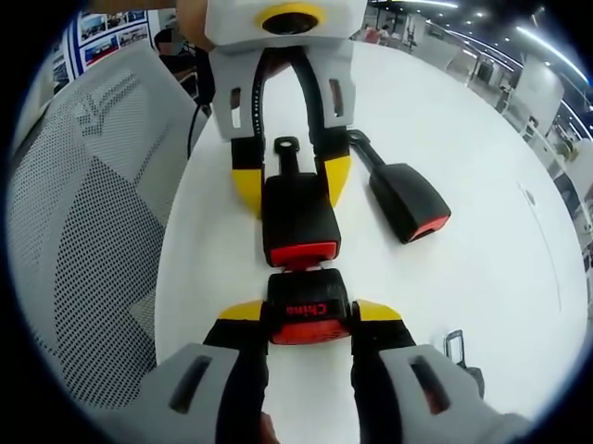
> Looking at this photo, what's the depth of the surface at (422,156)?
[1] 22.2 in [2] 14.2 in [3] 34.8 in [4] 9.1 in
[4] 9.1 in
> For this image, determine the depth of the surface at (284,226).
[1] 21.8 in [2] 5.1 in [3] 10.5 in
[2] 5.1 in
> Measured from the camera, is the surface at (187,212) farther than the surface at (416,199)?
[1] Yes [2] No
[1] Yes
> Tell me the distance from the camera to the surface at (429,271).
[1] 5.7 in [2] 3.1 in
[1] 5.7 in
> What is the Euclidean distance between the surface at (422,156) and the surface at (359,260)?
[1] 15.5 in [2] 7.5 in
[2] 7.5 in
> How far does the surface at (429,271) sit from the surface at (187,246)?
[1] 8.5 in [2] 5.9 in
[1] 8.5 in
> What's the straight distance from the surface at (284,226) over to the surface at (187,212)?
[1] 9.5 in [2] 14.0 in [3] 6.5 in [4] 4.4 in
[4] 4.4 in
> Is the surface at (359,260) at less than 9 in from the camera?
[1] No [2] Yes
[2] Yes
